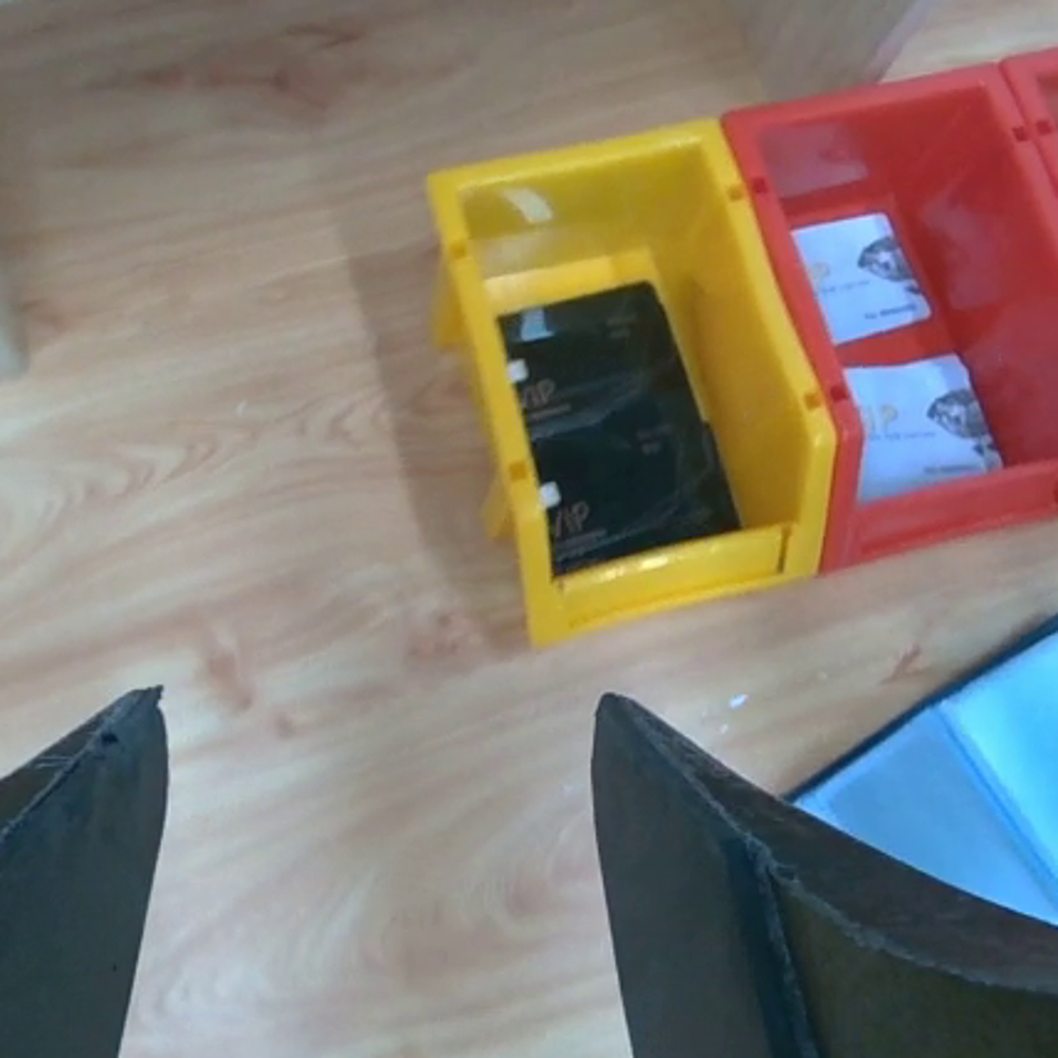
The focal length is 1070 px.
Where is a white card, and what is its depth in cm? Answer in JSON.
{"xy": [866, 285], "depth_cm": 48.1}
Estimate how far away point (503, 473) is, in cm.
38.6
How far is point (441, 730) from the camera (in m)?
0.434
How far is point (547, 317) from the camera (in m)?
0.470
